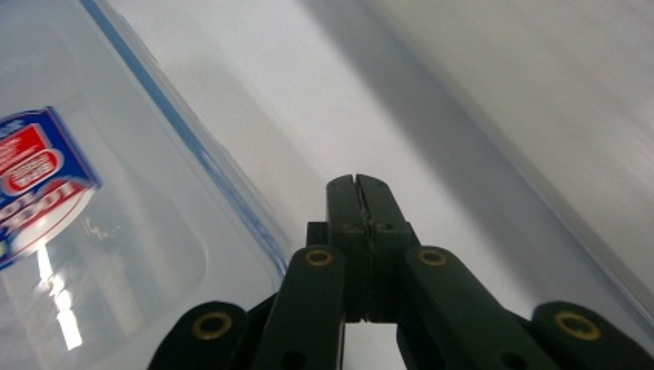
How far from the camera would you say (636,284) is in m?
0.168

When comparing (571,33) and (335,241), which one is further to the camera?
(571,33)

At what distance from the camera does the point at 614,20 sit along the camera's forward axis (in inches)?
8.83

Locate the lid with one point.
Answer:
(99,201)

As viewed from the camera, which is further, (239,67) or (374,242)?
(239,67)

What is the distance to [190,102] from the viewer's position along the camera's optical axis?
212 millimetres

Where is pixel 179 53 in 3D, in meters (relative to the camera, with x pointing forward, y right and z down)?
(0.226, -0.099, -0.089)

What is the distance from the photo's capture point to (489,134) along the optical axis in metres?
0.199

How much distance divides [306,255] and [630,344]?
0.188 feet

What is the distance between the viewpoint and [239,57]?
224 millimetres

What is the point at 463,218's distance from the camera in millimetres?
182

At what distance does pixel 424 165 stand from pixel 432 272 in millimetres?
134

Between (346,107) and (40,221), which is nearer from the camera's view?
(40,221)

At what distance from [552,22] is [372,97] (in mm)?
137

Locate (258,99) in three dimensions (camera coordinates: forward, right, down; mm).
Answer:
(212, -43, -54)

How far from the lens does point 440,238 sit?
0.179 m

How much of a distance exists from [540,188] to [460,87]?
0.076 metres

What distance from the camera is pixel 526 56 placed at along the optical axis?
0.705ft
